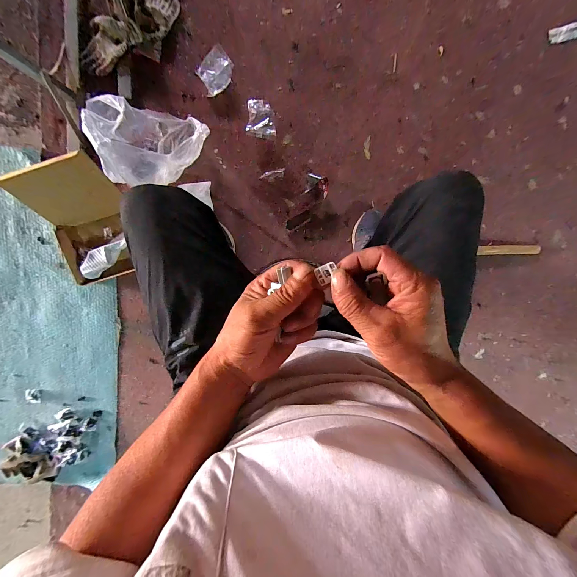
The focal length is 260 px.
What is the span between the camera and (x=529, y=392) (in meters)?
1.011

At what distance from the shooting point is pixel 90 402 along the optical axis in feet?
3.218

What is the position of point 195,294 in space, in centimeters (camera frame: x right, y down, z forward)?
(-13.4, 0.9, 37.9)

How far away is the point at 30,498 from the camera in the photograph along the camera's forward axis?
1087mm

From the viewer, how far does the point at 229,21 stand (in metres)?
0.786

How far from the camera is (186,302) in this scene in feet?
1.232

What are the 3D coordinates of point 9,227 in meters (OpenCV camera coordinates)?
(-0.923, -0.203, 0.875)

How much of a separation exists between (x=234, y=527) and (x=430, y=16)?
1239 mm

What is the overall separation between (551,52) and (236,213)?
1.129m

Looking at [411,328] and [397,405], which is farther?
[397,405]

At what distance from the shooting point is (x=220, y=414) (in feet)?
0.878

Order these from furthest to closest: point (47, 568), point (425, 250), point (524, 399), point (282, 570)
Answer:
point (524, 399) > point (425, 250) > point (47, 568) > point (282, 570)

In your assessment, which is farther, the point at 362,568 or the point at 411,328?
the point at 411,328

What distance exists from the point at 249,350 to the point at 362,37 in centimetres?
101.8

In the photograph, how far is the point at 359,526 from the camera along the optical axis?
17.3cm

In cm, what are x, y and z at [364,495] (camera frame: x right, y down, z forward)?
(5.5, 15.0, 19.2)

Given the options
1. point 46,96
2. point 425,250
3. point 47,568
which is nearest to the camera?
point 47,568

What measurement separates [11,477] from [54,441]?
0.219 meters

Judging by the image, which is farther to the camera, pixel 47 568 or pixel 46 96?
pixel 46 96

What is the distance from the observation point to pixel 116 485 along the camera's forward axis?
230 mm

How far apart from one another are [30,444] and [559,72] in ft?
7.386

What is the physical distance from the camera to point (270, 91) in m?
0.819
